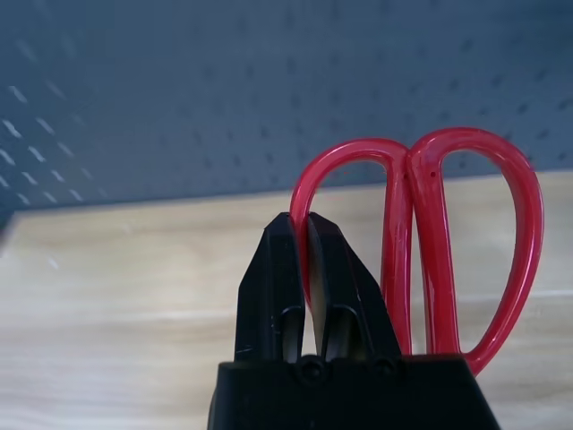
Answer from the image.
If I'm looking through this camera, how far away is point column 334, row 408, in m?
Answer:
Looks like 0.057m.
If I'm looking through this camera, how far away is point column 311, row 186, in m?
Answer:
Looks like 0.130m.
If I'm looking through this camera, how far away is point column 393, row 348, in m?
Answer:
Looks like 0.076m.
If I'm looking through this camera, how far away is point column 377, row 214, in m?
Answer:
Looks like 0.295m.
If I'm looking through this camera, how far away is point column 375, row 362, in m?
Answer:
Looks like 0.065m.
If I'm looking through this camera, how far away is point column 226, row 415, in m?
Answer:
Looks like 0.058m.
